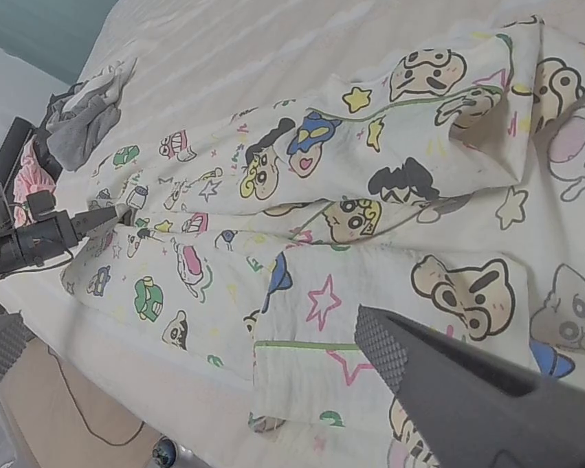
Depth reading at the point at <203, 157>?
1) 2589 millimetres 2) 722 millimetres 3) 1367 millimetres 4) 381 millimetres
4
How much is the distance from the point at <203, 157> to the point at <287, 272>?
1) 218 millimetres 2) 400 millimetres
1
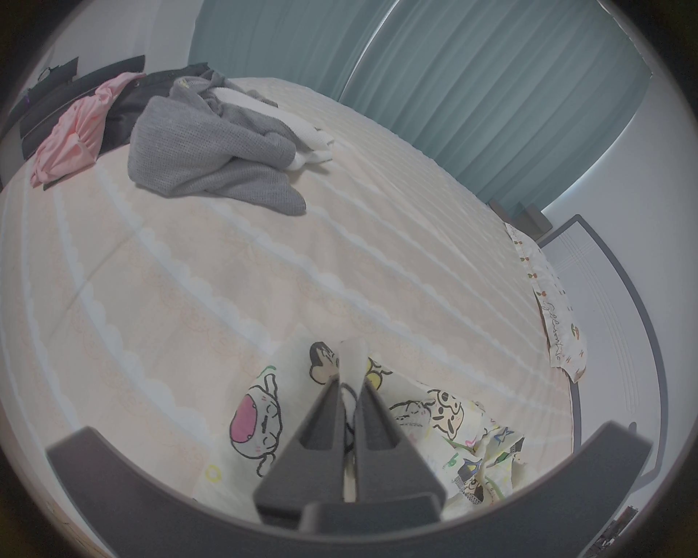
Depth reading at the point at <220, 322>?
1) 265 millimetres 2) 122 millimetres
2
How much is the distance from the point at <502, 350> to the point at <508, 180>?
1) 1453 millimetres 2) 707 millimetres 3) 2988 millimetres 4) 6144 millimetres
1
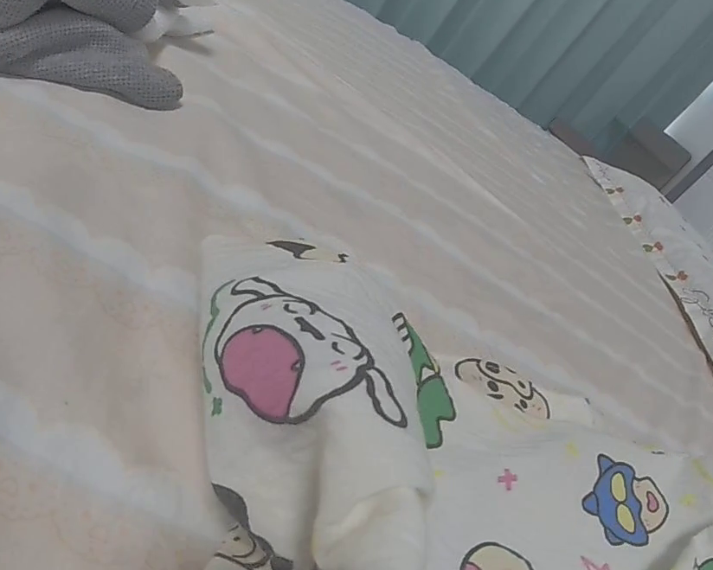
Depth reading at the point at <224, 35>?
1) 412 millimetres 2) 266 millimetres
1
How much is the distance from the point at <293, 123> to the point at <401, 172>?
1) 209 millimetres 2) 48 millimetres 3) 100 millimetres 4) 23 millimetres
3
